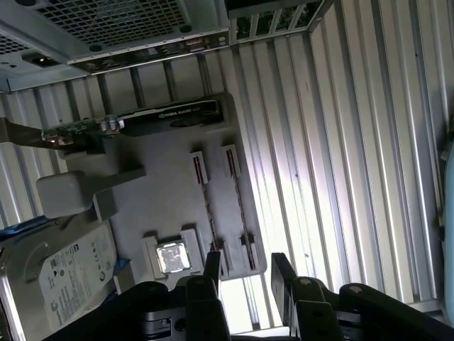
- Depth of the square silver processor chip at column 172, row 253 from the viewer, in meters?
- 0.320m
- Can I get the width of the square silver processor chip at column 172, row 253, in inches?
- 1.3in
